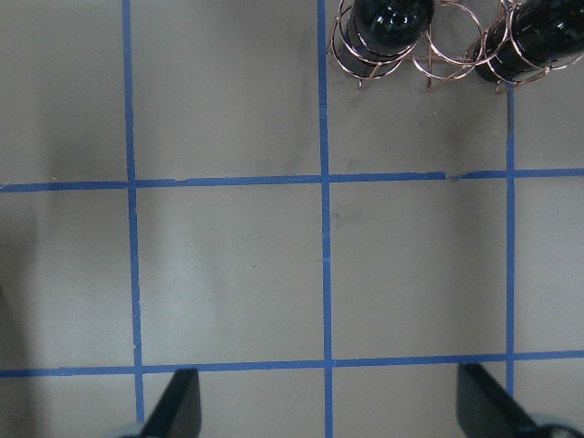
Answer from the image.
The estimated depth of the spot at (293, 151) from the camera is 53.4 cm.
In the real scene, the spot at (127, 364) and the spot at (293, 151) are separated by 34.7 cm, point to point.
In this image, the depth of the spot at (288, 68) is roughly 52.9 cm.
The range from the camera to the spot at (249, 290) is 54.2 cm.
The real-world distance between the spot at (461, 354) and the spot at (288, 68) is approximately 43.0 cm.
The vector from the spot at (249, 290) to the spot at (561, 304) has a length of 40.8 cm.
